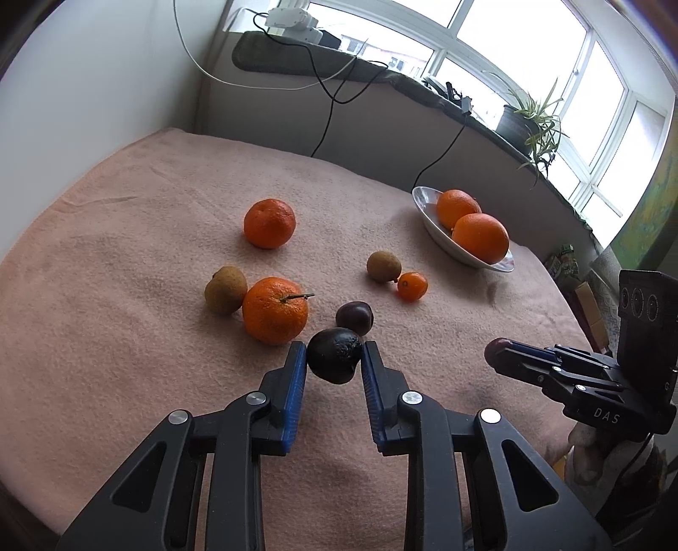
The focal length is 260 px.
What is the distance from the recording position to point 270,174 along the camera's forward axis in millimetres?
290

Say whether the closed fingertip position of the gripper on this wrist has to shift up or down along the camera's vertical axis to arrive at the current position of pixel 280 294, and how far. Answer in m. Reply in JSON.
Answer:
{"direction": "up", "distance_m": 0.028}

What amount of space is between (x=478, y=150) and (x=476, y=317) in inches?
18.76

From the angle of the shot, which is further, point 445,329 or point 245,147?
point 245,147

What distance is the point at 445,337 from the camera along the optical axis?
0.199 meters

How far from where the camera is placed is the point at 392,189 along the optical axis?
0.401 m

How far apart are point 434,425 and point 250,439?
54 millimetres

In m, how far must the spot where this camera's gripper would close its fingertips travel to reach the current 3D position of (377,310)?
0.073

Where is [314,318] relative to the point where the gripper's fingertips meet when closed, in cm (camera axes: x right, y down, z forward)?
(-1.3, -1.1, 3.9)

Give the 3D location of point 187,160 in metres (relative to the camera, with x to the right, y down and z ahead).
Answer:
(-0.178, -0.147, 0.254)

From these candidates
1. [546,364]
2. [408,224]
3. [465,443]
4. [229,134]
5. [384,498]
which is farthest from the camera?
[229,134]

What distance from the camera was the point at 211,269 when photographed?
0.166 metres

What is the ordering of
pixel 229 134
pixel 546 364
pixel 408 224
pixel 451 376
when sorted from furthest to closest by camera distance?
pixel 229 134 → pixel 408 224 → pixel 451 376 → pixel 546 364

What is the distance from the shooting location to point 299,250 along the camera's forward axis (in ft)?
0.710

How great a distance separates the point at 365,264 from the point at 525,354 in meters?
0.155

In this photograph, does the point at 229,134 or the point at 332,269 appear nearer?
the point at 332,269

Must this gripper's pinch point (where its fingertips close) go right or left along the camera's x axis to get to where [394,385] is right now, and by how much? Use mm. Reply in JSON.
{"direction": "right", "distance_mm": 22}

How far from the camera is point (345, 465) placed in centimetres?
10.7

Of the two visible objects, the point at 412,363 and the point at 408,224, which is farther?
the point at 408,224

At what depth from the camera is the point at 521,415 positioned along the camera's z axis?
16.3 cm

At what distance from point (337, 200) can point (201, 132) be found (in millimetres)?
387

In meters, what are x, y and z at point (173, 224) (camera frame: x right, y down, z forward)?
(-0.132, -0.048, 0.182)

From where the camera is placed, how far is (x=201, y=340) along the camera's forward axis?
12.8 centimetres

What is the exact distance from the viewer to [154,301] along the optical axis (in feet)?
0.433

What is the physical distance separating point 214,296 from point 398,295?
5.69 inches

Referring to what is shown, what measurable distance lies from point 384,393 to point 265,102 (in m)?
0.528

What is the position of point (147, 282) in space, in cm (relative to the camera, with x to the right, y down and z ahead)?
(-12.1, 0.0, 13.8)
